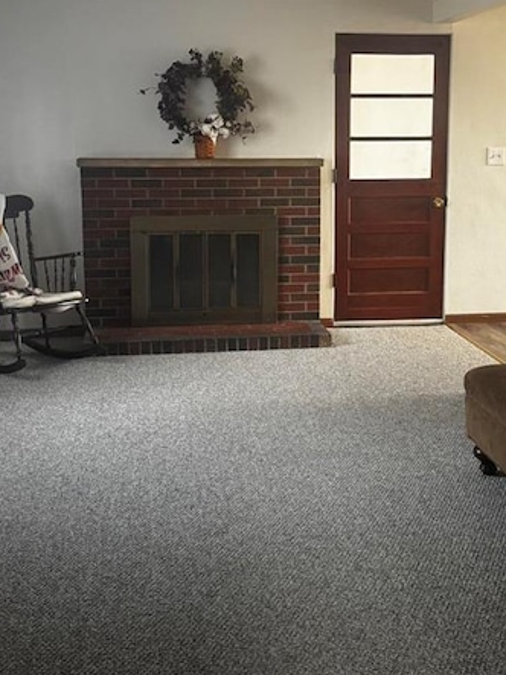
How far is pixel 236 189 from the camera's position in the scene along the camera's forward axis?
5.94 metres

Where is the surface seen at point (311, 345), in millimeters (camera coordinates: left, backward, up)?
(-384, -5731, -44)

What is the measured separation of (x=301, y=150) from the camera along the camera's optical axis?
6.05 m

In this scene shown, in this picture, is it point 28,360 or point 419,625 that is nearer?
point 419,625

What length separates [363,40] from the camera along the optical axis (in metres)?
5.91

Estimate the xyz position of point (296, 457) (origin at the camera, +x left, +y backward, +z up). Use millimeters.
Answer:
(-192, -3882, -518)

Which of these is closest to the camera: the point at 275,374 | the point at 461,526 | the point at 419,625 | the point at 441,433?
the point at 419,625

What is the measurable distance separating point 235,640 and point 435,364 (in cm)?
305

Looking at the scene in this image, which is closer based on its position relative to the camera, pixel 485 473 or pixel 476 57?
pixel 485 473

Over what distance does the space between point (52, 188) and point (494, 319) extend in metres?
3.25

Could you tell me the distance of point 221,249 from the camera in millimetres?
5987

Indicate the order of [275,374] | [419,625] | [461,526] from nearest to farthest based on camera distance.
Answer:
1. [419,625]
2. [461,526]
3. [275,374]

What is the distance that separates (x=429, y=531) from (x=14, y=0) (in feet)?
14.4

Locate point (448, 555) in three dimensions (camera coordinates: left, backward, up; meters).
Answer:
(-0.66, -3.02, -0.73)

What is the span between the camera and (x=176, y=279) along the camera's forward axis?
5989 millimetres

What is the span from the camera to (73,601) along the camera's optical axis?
2.79m

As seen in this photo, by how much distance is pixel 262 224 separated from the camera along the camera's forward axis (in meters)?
5.97

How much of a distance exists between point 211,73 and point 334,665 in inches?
169

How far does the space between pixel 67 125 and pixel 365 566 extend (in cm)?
400

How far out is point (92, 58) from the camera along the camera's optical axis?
5.81 m

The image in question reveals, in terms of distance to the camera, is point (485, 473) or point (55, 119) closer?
point (485, 473)

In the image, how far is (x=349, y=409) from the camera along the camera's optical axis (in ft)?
14.8

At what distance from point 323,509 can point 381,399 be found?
1.39 meters
